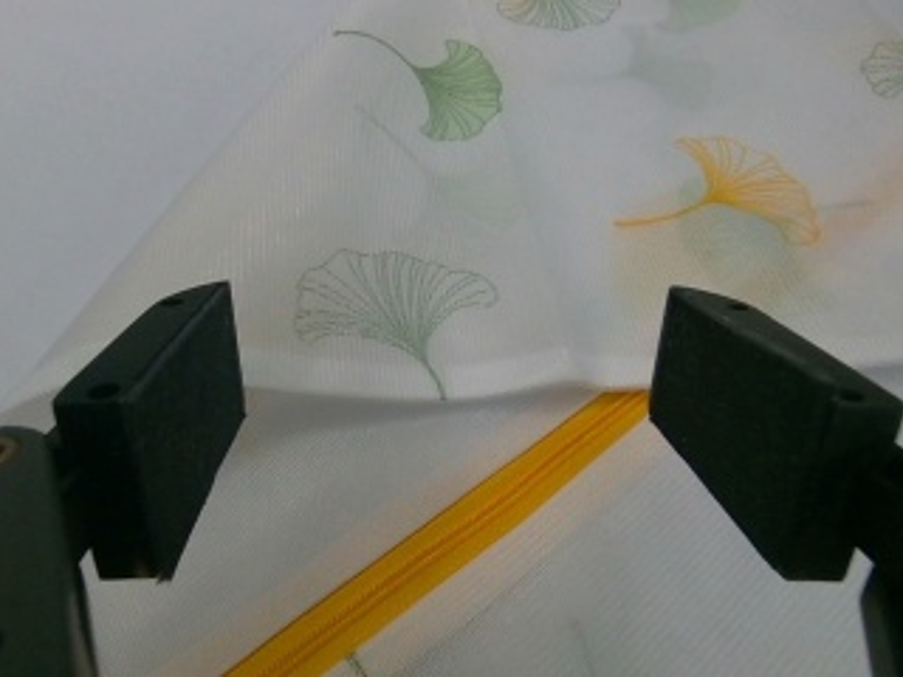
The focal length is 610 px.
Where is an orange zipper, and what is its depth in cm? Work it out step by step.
Position in the image: (472, 523)
Edges: (426, 523), (460, 568)
Span in pixels = sqrt((460 - 426)**2 + (568 - 523)**2) = 56 px
Physical span ~ 1.2 cm
Depth = focal length * physical span / span in pixels = 610 * 1.2 / 56 = 13.1 cm
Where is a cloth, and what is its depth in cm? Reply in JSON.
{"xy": [540, 241], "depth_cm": 18.3}
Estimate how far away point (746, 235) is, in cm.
18.1
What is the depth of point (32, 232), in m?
0.196
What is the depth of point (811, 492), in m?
0.073
